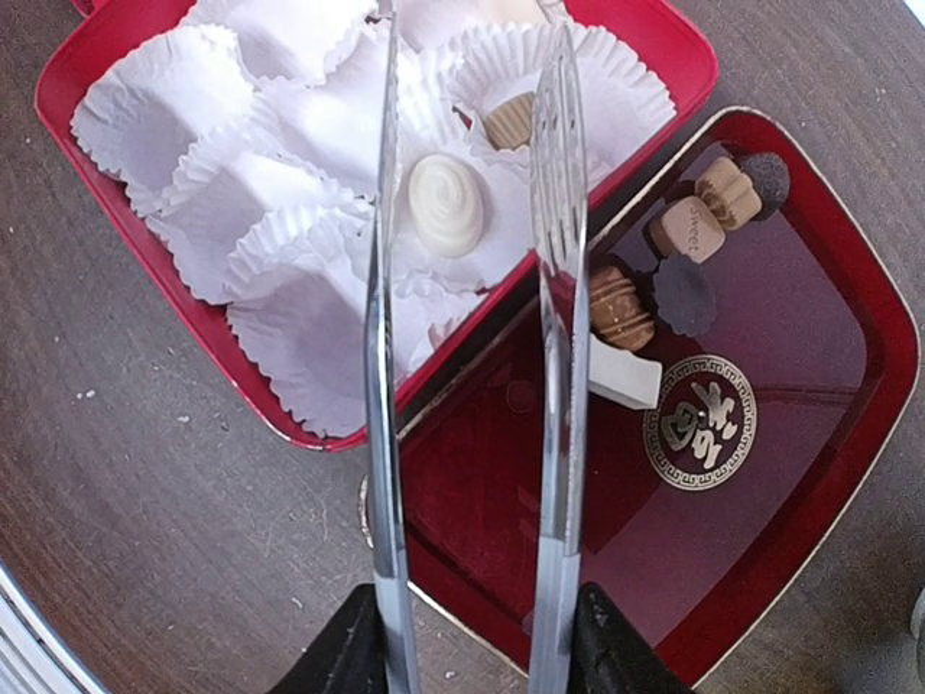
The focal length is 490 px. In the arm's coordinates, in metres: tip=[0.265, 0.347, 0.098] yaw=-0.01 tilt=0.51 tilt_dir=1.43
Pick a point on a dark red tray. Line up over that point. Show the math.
Dark red tray: at (814, 339)
Going straight down, the gripper lands at: (460, 512)
Gap right in the image: about 0.163 m
Gap up in the image: about 0.063 m
Image right, in the arm's axes = (cos(yaw), sin(yaw)) = (cos(-0.01), sin(-0.01)) = (1.000, -0.010)
Image up, in the arm's axes = (-sin(yaw), cos(yaw)) = (0.010, 1.000)
Move = gap right * image right + gap up * image up = 0.163 * (1.000, -0.010) + 0.063 * (0.010, 1.000) = (0.164, 0.061) m
New position = tip + move = (0.265, 0.347) + (0.164, 0.061) = (0.429, 0.408) m
Distance to move = sqrt(0.164^2 + 0.061^2) = 0.175 m
Lined up before moving (within 0.02 m)? 0.175 >= 0.02, so no
